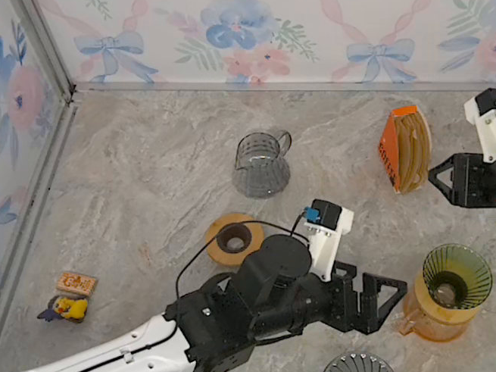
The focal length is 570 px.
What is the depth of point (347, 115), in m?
1.206
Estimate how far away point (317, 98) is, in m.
1.234
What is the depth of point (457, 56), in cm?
124.1
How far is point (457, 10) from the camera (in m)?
1.144
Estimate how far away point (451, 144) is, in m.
1.155
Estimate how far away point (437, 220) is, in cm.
104.0
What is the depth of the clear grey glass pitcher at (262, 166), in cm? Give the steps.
Edge pixels: (258, 199), (265, 132)
Actual size ≈ 12.6 cm
Apparent size = √((265 − 258)² + (199 − 132)²) = 67 px
Distance from the camera = focal length × actual size / apparent size = 570 × 12.6 / 67 = 107.2 cm
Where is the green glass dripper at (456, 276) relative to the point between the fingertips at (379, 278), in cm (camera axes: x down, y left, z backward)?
2.3, -13.0, -10.6
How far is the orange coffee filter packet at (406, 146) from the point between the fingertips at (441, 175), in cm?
26.4
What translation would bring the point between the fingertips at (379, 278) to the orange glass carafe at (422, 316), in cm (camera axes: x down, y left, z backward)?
7.9, -7.8, -9.8
